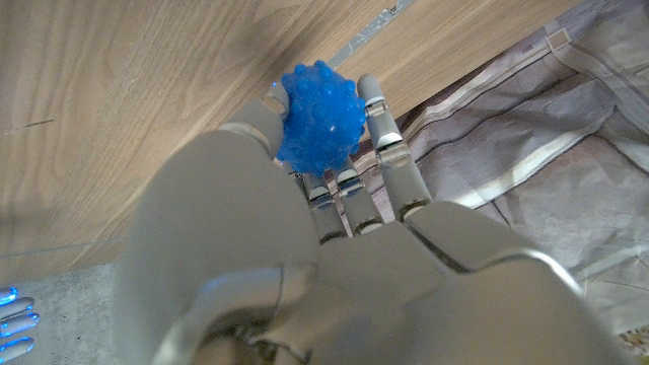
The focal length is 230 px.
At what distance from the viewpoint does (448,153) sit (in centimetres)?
42.6

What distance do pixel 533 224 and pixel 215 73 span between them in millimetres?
494

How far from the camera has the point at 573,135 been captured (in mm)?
335

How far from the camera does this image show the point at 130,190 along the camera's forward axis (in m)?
0.34

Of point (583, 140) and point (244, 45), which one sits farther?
point (583, 140)

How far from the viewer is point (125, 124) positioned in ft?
0.74

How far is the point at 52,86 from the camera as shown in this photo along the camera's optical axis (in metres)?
0.17

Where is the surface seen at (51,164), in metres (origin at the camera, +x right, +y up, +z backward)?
(-0.280, 0.022, -0.237)

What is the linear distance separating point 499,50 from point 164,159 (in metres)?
0.54

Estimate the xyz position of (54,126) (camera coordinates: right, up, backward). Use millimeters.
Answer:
(-232, 49, -199)

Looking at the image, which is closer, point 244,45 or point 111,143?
point 244,45

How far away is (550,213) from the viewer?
35.6 centimetres

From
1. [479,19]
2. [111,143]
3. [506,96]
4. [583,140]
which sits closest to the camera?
[111,143]

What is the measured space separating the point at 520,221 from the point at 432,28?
320 mm

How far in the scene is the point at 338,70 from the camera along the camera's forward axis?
27.1cm

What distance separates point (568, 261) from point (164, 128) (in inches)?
22.76

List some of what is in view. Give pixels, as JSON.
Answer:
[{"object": "stress ball", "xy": [321, 121]}]

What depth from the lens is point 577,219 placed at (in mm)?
341
